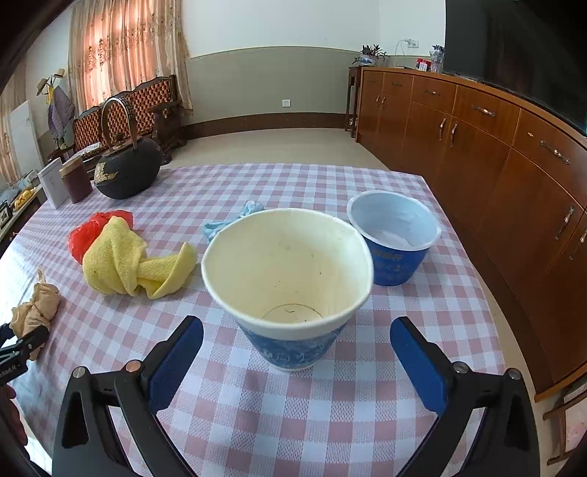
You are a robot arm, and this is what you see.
Give me the depth of the shorter blue cup @ <394, 239>. Answer: The depth of the shorter blue cup @ <394, 239> is 22.5cm.
Not the pixel distance, the real one: how far is the spot at pixel <171, 96> from the shorter blue cup @ <394, 239>? Answer: Going straight from the spot at pixel <171, 96> to the shorter blue cup @ <394, 239> covers 252.5cm.
I want the one farther from the camera, the spot at pixel <266, 123> or the white paper cup @ <289, 279>. Answer: Measured from the camera, the farther of the spot at pixel <266, 123> and the white paper cup @ <289, 279> is the spot at pixel <266, 123>.
Quick one: depth of the spot at pixel <384, 70>? Answer: The photo places the spot at pixel <384, 70> at a depth of 112.2cm.
Of the spot at pixel <343, 210> and the spot at pixel <171, 96>, which sits deeper in the scene? Answer: In this photo, of the spot at pixel <343, 210> and the spot at pixel <171, 96>, the more distant one is the spot at pixel <171, 96>.
